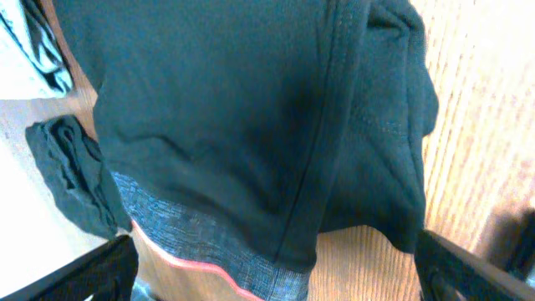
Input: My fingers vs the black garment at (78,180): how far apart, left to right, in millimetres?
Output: 202 mm left
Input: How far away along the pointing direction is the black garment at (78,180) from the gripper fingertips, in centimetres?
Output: 17.7 cm
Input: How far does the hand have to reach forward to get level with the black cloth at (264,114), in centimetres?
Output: 5.1 cm
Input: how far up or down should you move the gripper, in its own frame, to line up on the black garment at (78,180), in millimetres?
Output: 79 mm down
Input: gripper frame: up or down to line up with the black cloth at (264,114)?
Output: up
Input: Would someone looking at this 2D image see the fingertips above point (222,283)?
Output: yes
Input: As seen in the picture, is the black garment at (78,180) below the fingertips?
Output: no
